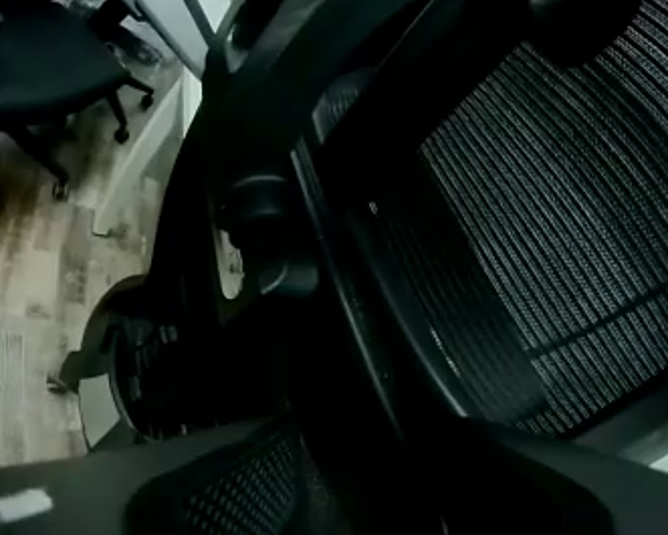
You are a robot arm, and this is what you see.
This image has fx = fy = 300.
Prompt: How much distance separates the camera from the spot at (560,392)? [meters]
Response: 0.73 meters

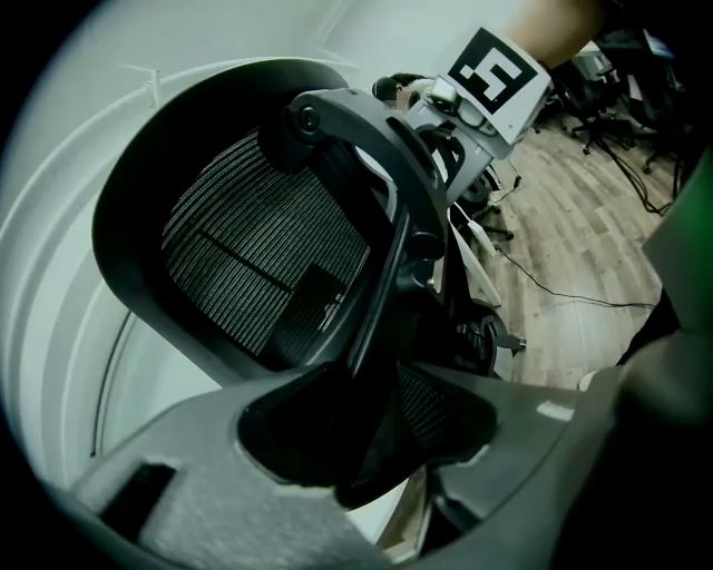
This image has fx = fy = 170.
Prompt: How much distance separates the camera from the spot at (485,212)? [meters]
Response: 1.20 meters

